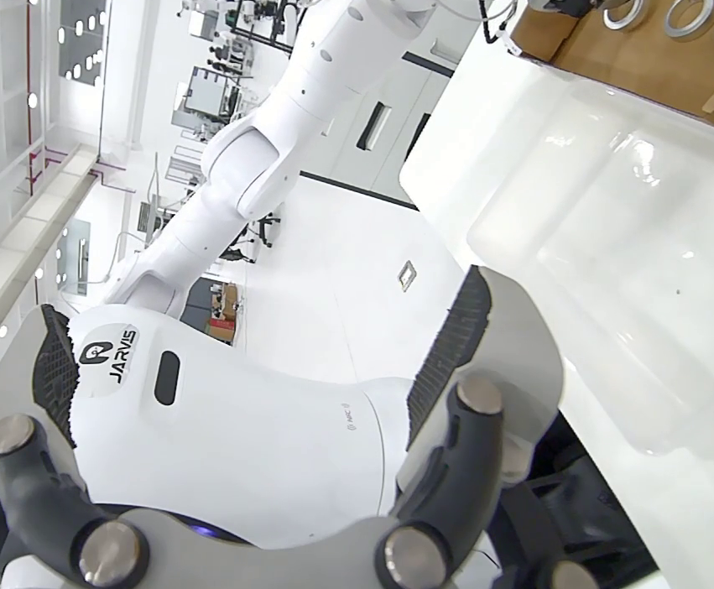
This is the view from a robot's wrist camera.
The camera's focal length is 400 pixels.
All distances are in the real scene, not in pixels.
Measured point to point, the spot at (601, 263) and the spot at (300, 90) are 0.38 m apart.
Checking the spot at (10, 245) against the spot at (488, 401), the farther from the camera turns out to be the spot at (10, 245).
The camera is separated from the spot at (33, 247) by 4.32 m.
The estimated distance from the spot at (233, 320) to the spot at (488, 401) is 4.23 m.
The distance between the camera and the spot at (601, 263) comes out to 0.48 m.
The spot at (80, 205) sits 4.97 m from the camera.
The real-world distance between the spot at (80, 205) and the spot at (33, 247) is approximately 0.95 m.
